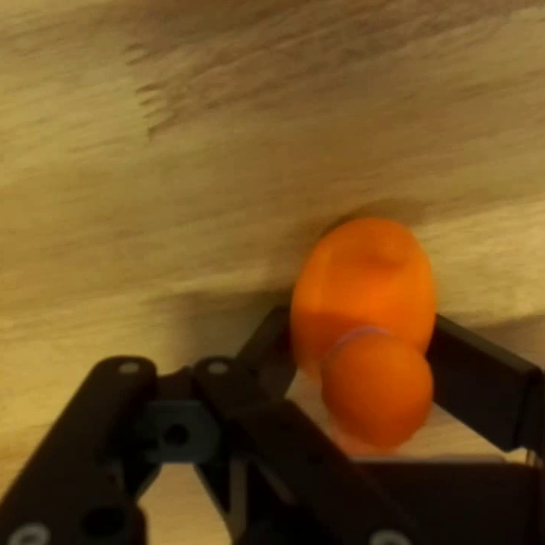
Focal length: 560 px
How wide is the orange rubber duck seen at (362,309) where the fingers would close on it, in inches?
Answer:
About 1.4 inches.
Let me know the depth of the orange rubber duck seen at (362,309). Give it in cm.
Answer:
It's about 13.7 centimeters away.
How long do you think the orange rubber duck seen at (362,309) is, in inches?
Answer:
Maybe 2.2 inches.
